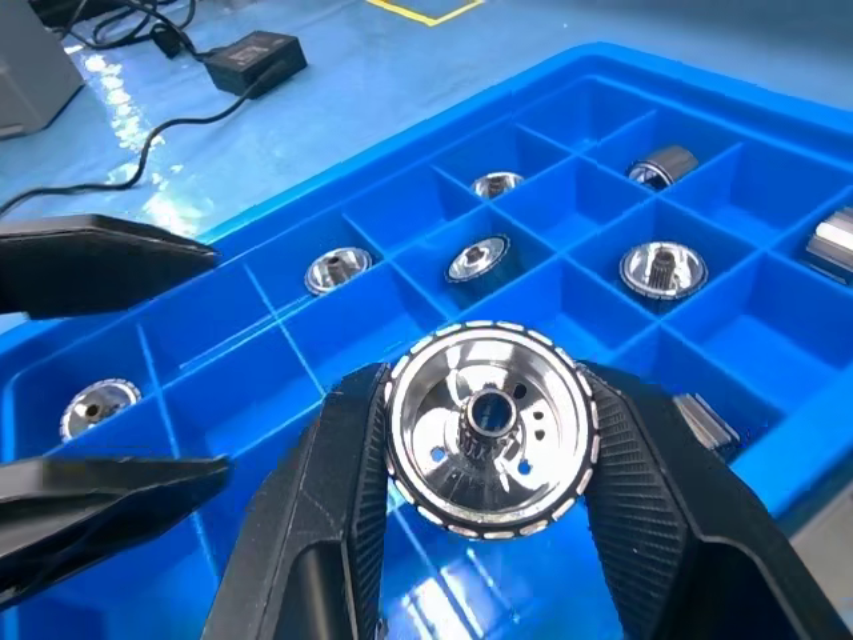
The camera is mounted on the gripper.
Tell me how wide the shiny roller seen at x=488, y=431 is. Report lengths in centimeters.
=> About 3.5 cm.
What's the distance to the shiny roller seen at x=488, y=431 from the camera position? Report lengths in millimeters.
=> It's about 89 mm away.
